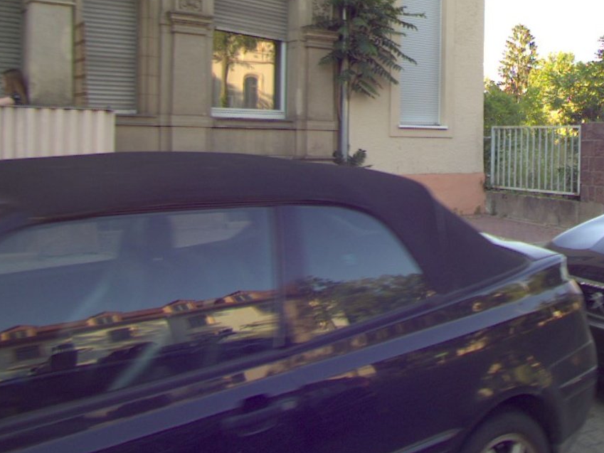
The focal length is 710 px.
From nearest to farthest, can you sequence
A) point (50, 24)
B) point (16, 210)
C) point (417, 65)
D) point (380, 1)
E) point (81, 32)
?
point (16, 210) → point (50, 24) → point (81, 32) → point (380, 1) → point (417, 65)

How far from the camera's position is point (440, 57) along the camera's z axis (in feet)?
38.6

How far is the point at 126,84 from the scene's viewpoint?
9.84 meters

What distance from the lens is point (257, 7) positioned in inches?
415

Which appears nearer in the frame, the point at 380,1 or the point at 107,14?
the point at 107,14

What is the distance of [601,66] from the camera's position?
31.3 m

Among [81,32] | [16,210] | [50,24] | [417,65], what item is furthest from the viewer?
[417,65]

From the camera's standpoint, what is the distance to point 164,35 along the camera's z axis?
31.6ft

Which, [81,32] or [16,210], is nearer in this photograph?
[16,210]

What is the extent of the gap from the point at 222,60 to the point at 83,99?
2595 mm

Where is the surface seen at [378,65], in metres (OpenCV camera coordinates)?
(1.21, -2.45, 11.03)

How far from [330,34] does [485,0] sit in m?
3.30

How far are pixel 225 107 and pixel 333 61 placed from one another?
1.78 m

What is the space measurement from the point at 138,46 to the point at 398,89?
3978mm

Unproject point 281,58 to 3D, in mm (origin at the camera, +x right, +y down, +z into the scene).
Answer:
(-299, -2458, 10846)

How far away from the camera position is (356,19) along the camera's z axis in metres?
10.0

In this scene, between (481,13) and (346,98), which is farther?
(481,13)

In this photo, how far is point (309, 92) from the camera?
1058 cm

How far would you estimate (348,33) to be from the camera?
10.6 m

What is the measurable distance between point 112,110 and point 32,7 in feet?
6.74

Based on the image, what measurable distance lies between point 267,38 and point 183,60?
1864mm

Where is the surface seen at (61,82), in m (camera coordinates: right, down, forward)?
(-2.87, -1.72, 9.23)

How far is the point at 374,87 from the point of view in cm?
1107
